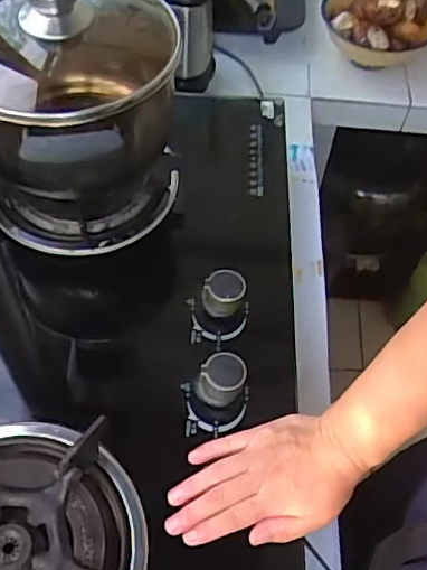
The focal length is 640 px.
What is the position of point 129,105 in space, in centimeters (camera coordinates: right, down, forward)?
(-7.0, -14.8, 52.8)

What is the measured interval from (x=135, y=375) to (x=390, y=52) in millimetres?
922

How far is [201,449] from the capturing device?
537mm

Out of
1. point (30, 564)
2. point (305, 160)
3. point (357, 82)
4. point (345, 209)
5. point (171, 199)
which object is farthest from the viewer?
point (345, 209)

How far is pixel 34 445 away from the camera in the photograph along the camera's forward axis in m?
0.537

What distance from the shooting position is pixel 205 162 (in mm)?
1761

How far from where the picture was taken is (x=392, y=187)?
56.45 inches

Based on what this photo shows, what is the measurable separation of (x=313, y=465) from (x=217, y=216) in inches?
56.41

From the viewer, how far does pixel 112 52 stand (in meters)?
0.624

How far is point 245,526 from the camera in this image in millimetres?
501

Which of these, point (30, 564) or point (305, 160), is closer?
point (30, 564)

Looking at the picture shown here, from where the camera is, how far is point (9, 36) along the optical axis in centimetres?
63.6

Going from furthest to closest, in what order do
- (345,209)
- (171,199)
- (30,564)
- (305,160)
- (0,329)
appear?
(345,209) > (0,329) > (305,160) > (171,199) > (30,564)

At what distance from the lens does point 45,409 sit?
1.462 meters

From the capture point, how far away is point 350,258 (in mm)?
1579

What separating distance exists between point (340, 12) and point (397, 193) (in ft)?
1.850

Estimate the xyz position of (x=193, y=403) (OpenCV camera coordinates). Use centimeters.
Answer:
(-1.8, 10.8, 57.7)

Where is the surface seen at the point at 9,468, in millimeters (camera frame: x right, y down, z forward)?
(-168, 151, 516)

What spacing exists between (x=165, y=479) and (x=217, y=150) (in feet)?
2.902

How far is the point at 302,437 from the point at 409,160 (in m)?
0.980

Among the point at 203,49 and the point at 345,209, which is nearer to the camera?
the point at 203,49

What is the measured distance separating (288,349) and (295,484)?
5.417 feet
